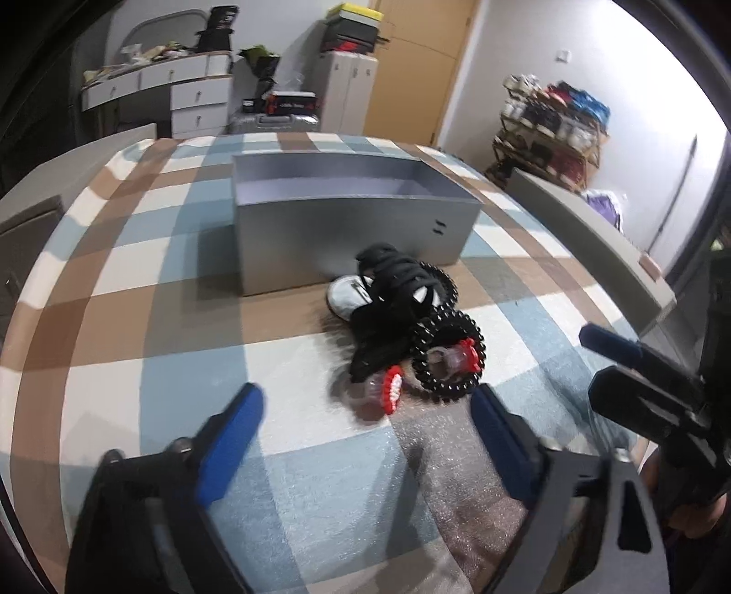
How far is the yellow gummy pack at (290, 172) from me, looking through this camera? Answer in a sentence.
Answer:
I don't see a yellow gummy pack.
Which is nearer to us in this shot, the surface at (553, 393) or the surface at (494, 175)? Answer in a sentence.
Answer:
The surface at (553, 393) is closer to the camera.
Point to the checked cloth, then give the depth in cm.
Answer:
(183, 347), 13.3 cm
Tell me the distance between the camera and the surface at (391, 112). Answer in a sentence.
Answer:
It's 186.5 cm away.
